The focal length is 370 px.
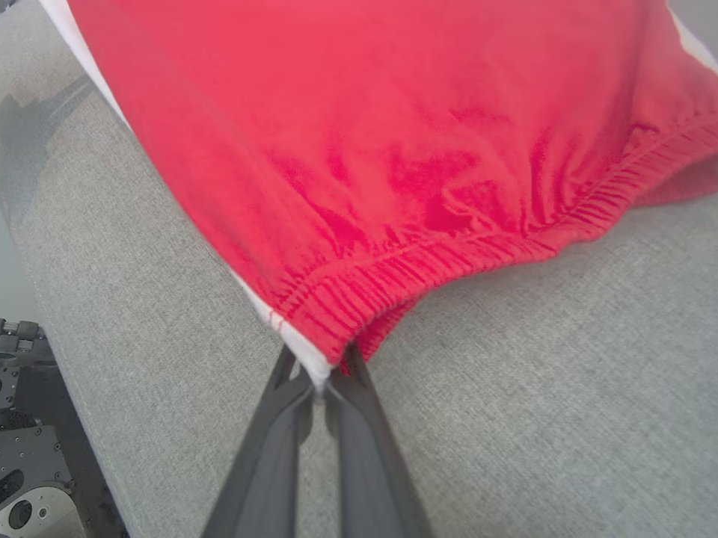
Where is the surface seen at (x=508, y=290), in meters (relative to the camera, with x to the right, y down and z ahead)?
(0.058, 0.009, 0.152)

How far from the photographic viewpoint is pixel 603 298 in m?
0.144

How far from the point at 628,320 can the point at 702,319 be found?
2.4 centimetres

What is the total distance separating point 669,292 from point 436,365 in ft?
0.284

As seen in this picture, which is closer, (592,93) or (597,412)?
(597,412)

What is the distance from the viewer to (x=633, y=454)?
11.7cm

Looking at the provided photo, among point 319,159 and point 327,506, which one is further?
point 319,159

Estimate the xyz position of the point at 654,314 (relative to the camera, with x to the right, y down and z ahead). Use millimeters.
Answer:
(104, 16, 139)

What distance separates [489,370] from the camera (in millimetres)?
137

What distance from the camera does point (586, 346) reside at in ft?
0.448

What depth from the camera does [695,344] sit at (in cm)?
13.2

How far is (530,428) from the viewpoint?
0.125 metres

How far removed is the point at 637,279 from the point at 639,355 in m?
0.030

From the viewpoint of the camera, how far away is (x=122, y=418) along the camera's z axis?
5.30 inches

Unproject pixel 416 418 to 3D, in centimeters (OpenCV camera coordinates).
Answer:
(2.1, 5.4, 13.2)

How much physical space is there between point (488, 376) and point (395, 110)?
11.7 cm

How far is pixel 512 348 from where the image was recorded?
0.140 meters

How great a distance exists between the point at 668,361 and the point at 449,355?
0.071 metres

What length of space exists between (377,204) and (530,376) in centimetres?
8.4

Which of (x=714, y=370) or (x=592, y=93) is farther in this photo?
(x=592, y=93)

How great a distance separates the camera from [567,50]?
0.561 feet
